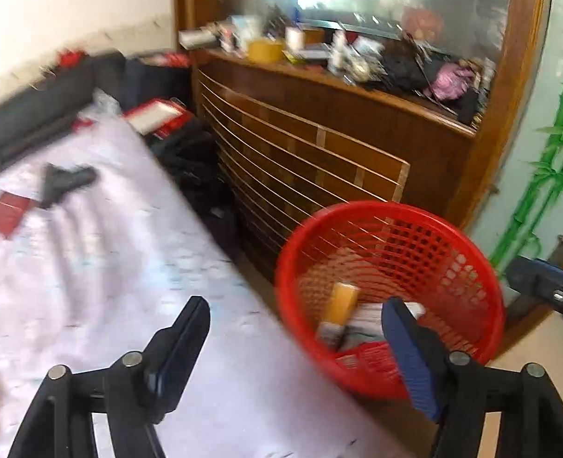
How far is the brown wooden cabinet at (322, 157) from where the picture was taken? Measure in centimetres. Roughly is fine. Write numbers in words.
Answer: sixty-five centimetres
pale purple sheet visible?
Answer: yep
